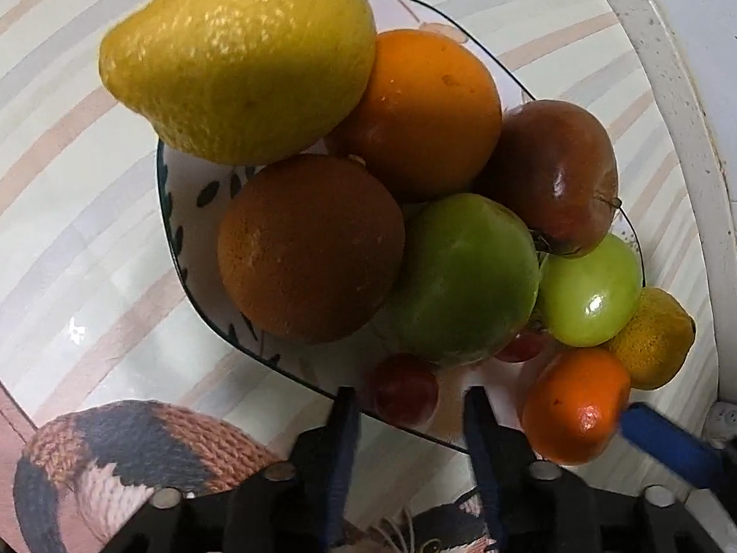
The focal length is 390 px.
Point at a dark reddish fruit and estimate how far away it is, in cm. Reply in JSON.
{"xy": [403, 383], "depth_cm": 12.7}
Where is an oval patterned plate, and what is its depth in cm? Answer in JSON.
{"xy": [195, 189], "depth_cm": 10.8}
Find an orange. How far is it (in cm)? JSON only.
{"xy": [424, 126], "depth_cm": 10.7}
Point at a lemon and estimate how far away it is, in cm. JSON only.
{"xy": [252, 54], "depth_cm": 6.0}
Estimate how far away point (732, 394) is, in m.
0.41
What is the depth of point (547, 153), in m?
0.12
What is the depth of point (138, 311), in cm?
12.0
